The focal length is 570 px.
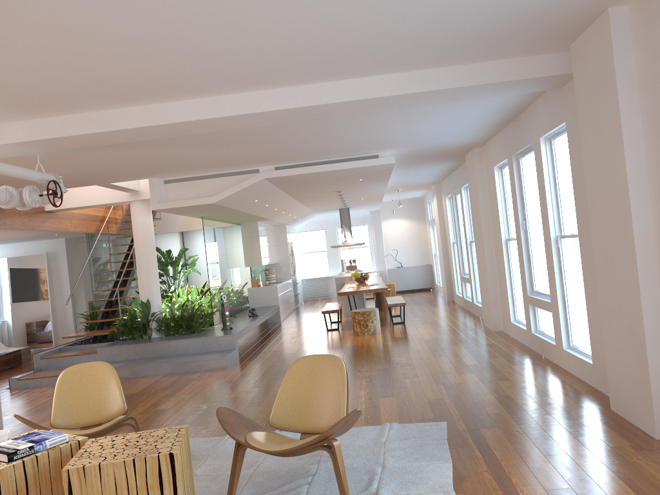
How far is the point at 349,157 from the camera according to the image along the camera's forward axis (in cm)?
790

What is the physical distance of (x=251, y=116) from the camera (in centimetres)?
479

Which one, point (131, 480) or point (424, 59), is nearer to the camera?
point (131, 480)

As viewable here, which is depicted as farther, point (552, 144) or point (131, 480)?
point (552, 144)

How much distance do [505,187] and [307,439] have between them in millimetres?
5494

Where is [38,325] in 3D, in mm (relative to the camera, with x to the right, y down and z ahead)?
(-6338, 1688, 12422)

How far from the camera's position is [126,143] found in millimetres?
5635

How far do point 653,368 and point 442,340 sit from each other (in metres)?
4.49

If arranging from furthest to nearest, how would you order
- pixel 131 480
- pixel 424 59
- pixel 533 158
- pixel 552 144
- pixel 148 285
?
1. pixel 148 285
2. pixel 533 158
3. pixel 552 144
4. pixel 424 59
5. pixel 131 480

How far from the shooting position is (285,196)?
10397 mm

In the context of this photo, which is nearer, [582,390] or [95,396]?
[95,396]

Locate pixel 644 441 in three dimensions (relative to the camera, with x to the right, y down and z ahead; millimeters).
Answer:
(2011, 1243, 3657)

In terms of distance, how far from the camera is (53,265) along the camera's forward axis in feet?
41.1

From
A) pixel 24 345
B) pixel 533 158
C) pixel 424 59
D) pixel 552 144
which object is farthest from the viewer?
pixel 24 345

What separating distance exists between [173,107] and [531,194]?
158 inches

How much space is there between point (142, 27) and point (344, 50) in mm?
1371

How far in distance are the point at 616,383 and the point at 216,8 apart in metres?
3.73

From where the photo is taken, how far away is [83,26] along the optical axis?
3119 mm

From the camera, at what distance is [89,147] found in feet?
18.5

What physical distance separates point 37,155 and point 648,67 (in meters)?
5.37

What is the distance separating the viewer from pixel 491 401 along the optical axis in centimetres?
489

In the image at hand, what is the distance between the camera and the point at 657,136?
138 inches

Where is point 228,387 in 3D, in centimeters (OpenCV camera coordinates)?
(-117, 161, 660)
